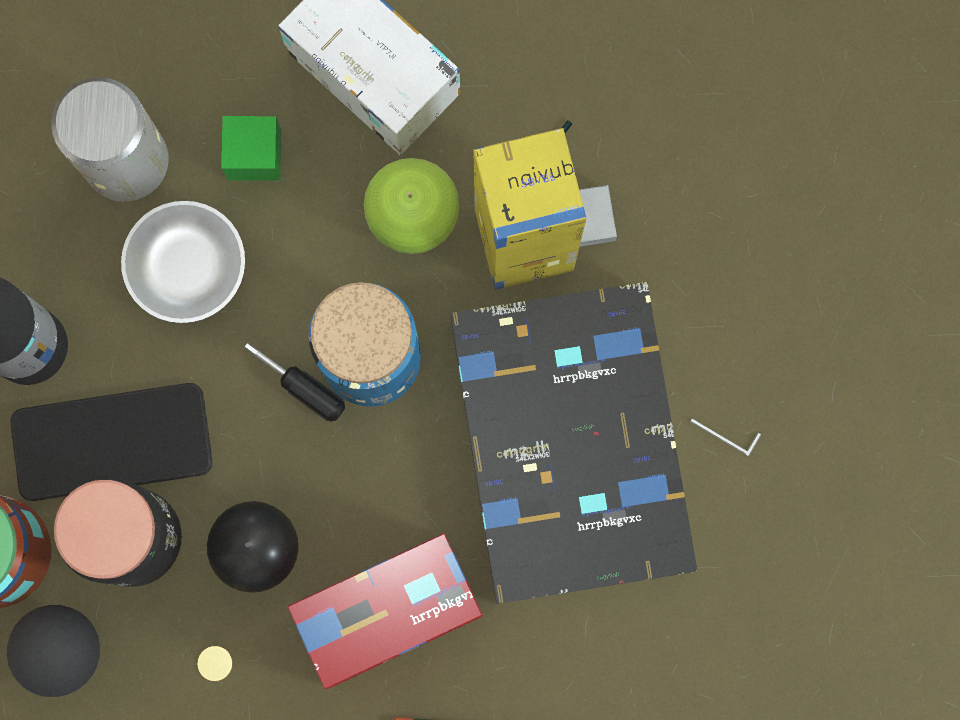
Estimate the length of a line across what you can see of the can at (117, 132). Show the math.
Actual size: about 6.3 cm
Edge pixels: (77, 168), (144, 110)
Size in pixels = sqrt((144 - 77)^2 + (168 - 110)^2) = 89 px
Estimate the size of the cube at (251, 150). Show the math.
Actual size: about 4.9 cm
Edge pixels: (251, 116), (251, 180)
Size in pixels = 180 - 116 = 64 px
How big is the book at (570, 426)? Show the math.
Actual size: about 21.7 cm
Edge pixels: (550, 297), (596, 587)
Size in pixels = sqrt((596 - 550)^2 + (587 - 297)^2) = 294 px
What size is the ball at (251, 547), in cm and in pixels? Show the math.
Actual size: about 6.5 cm
Edge pixels: (220, 579), (284, 515)
Size in pixels = sqrt((284 - 220)^2 + (579 - 515)^2) = 91 px
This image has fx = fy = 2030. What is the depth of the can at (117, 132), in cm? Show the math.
Depth = focal length * actual size / size in pixels = 2030 * 6.3 / 89 = 143.7 cm
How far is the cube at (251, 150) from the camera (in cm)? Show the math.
Depth = focal length * actual size / size in pixels = 2030 * 4.9 / 64 = 155.4 cm
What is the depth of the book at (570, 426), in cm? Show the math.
Depth = focal length * actual size / size in pixels = 2030 * 21.7 / 294 = 149.8 cm
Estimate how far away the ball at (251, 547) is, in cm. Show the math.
Depth = focal length * actual size / size in pixels = 2030 * 6.5 / 91 = 145.0 cm
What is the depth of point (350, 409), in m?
1.531
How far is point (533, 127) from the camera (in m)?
1.560
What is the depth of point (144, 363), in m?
1.536
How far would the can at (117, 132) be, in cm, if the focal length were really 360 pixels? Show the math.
Depth = focal length * actual size / size in pixels = 360 * 6.3 / 89 = 25.5 cm
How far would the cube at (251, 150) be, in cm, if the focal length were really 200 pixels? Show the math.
Depth = focal length * actual size / size in pixels = 200 * 4.9 / 64 = 15.3 cm
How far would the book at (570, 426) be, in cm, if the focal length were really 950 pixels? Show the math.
Depth = focal length * actual size / size in pixels = 950 * 21.7 / 294 = 70.1 cm
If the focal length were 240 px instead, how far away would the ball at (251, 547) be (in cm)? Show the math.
Depth = focal length * actual size / size in pixels = 240 * 6.5 / 91 = 17.1 cm
